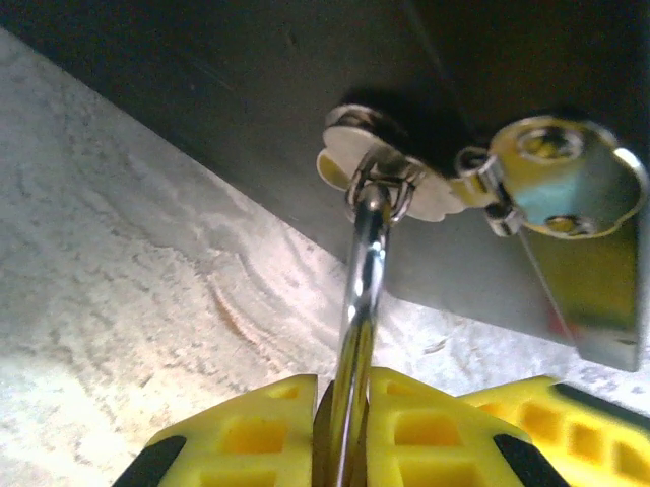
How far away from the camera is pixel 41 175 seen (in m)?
0.072

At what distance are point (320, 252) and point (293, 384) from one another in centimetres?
5.6

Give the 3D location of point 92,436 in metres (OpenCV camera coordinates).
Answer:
(-0.051, 0.042, 0.086)

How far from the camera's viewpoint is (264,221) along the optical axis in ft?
0.368

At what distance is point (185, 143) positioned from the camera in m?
0.086

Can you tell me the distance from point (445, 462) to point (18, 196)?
3.27 inches

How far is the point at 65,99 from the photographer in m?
0.073

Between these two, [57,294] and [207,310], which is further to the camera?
[207,310]

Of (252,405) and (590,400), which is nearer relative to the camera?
(252,405)

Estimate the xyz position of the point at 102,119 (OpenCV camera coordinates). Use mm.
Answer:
(-45, -25, 77)

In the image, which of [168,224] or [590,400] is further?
[590,400]

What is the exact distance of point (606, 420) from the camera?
111 mm

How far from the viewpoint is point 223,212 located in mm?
101

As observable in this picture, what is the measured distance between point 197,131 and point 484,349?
0.829ft

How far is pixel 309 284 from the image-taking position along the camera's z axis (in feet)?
0.426

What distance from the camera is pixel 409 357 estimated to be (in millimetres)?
191

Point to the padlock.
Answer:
[356, 295]
